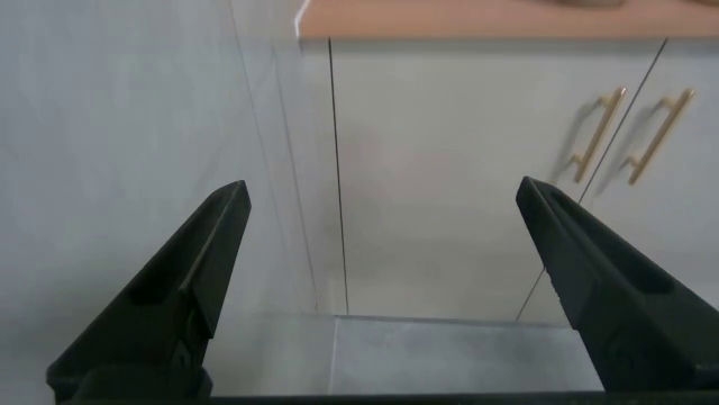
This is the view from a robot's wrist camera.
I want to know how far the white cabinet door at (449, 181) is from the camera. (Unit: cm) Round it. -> 52 centimeters
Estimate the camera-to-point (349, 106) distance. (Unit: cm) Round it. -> 44 centimeters
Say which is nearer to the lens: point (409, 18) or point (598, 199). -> point (409, 18)
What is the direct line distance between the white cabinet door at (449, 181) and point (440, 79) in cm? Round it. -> 15 centimeters
